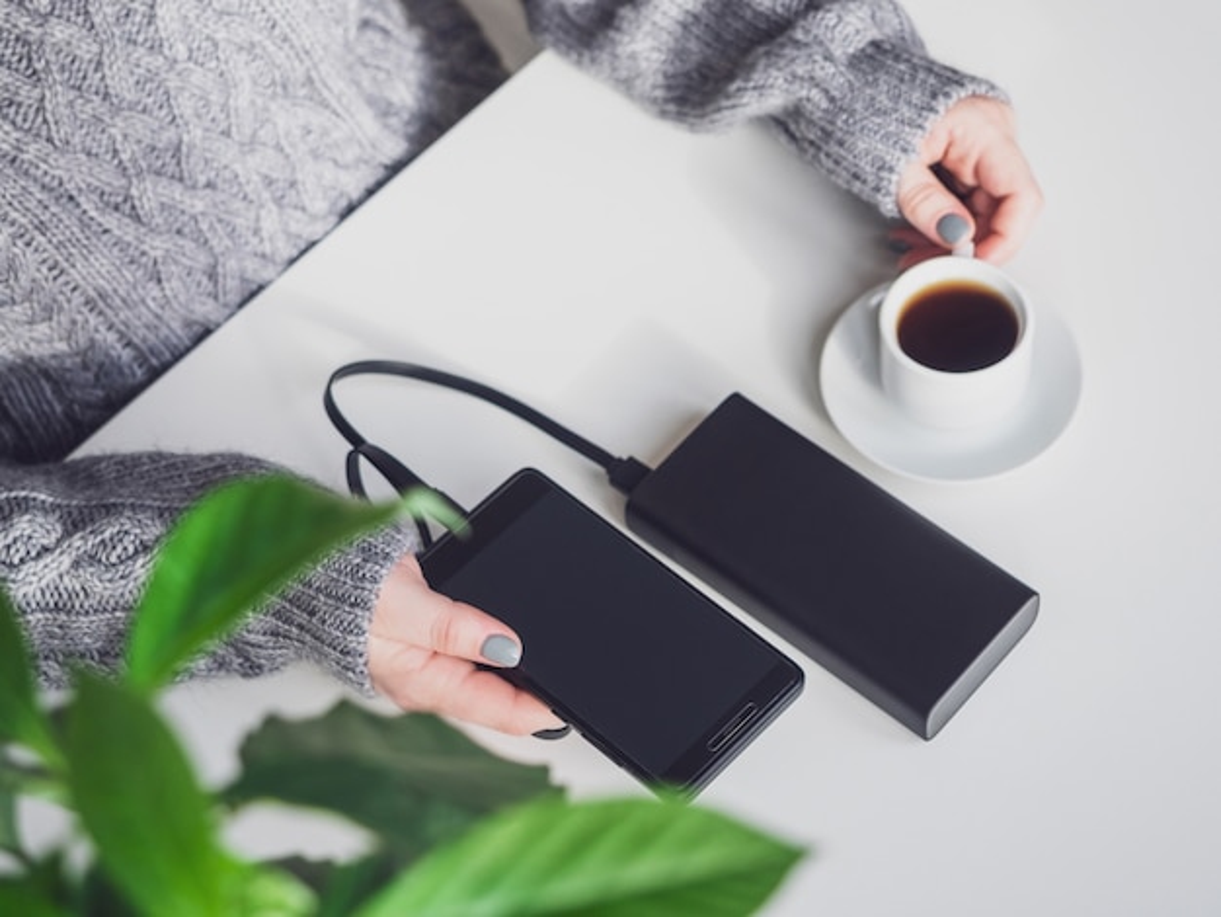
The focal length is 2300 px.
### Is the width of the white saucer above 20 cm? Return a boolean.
false

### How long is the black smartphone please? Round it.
14 cm

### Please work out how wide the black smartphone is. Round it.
7 cm

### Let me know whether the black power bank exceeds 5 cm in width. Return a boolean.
true

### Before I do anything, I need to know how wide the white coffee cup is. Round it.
7 cm

